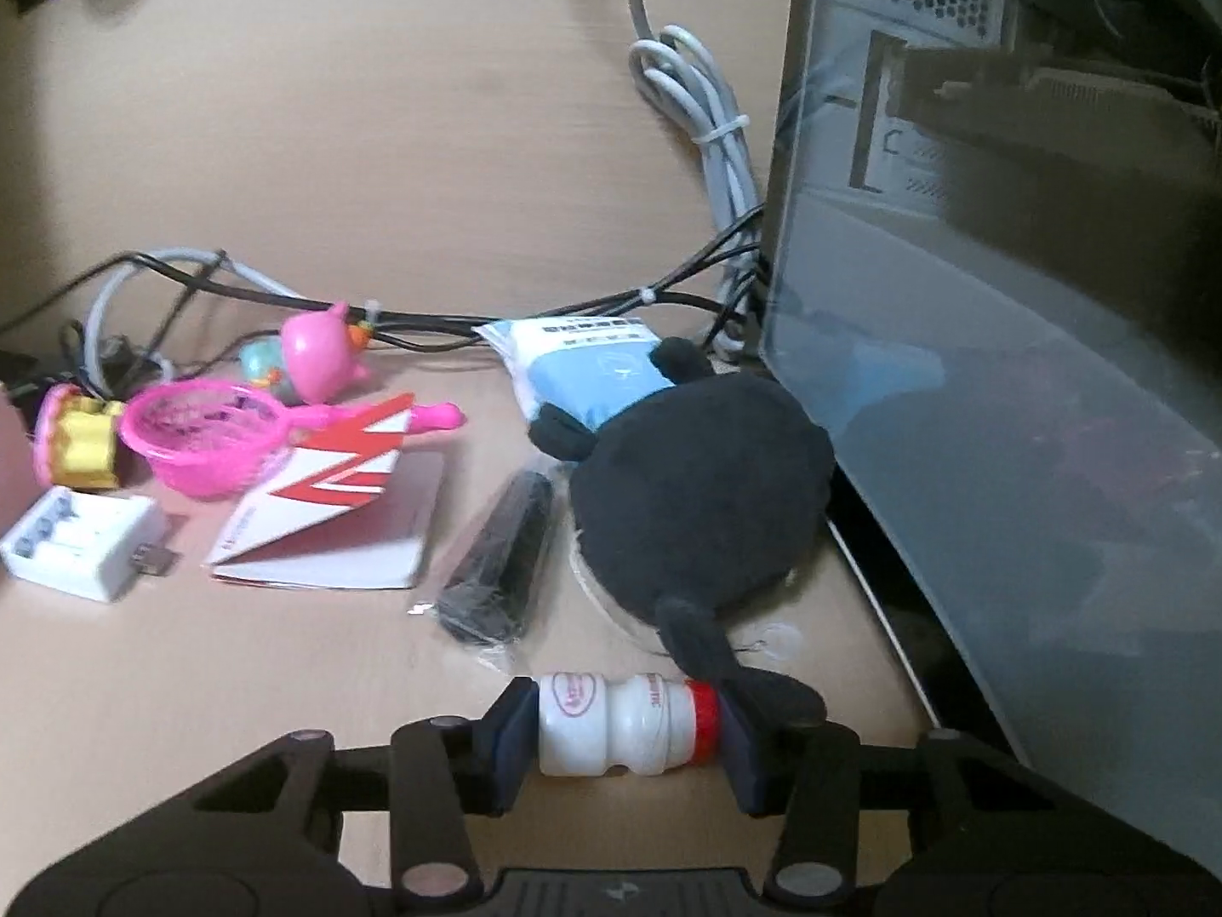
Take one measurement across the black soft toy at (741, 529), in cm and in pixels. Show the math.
Actual span ≈ 7.5 cm
Endpoints: (613, 599), (829, 482)
Apparent span = √((829 - 613)² + (599 - 482)²) = 246 px
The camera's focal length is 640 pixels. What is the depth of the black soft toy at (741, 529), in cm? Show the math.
Depth = focal length × actual span / apparent span = 640 × 7.5 / 246 = 19.5 cm
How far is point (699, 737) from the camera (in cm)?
13.6
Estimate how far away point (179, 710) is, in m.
0.15
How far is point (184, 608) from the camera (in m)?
0.19
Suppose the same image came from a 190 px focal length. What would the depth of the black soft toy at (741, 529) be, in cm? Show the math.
Depth = focal length × actual span / apparent span = 190 × 7.5 / 246 = 5.8 cm
